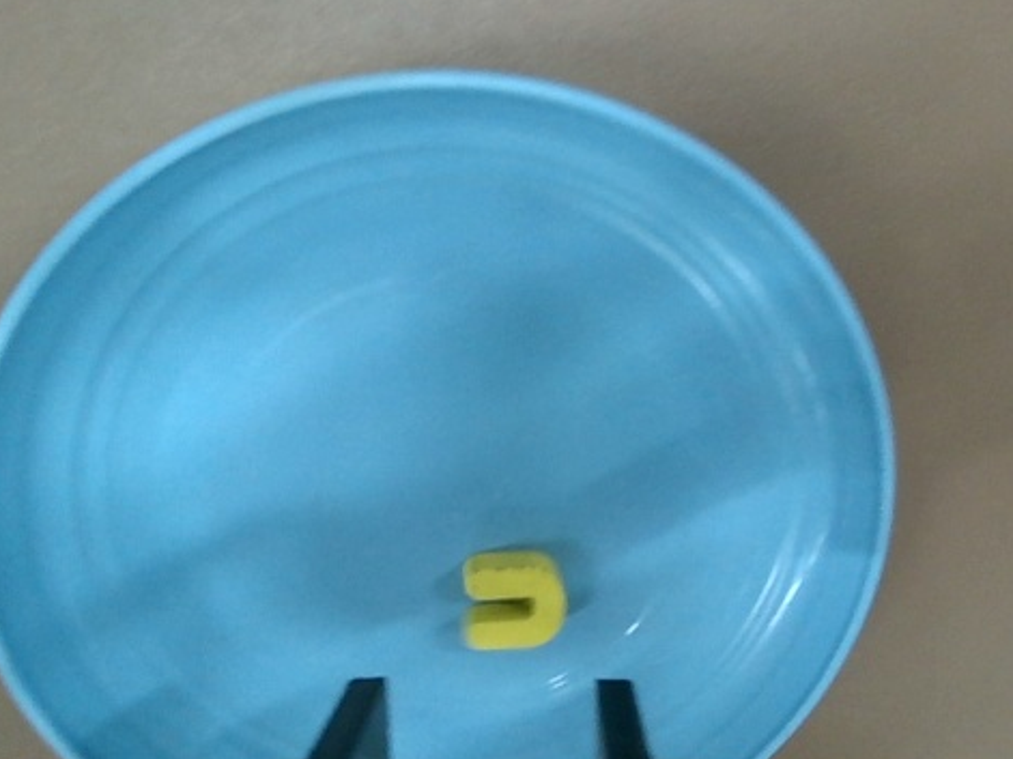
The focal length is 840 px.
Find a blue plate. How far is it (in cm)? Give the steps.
Pixel: (173, 422)
Edges: (7, 308), (852, 644)
Apparent size = √((852 − 7)² + (644 − 308)²) = 909 px
True size ≈ 19.3 cm
Distance from the camera = focal length × true size / apparent size = 840 × 19.3 / 909 = 17.8 cm
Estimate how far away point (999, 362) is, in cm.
20.7
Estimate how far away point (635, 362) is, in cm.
18.8
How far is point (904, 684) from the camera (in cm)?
23.8
